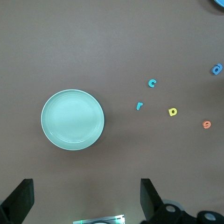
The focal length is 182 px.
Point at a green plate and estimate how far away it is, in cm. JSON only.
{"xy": [71, 119], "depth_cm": 58.8}
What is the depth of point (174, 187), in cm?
66.1
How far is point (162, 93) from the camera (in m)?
0.588
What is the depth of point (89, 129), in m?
0.595
